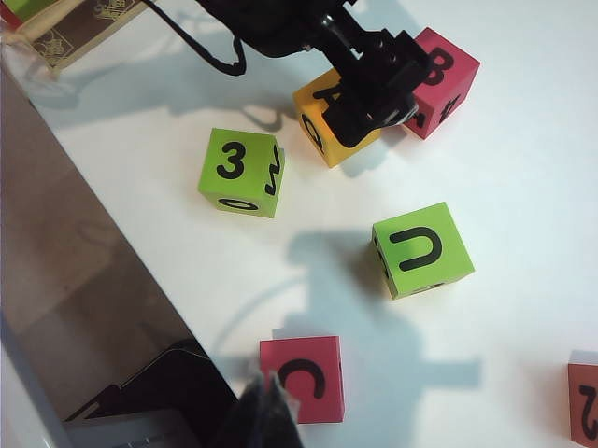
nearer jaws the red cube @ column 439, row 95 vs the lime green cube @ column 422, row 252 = lime green cube
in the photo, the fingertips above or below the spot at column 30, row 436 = above
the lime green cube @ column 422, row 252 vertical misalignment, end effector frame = 83 mm down
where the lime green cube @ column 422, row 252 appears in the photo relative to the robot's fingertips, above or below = above
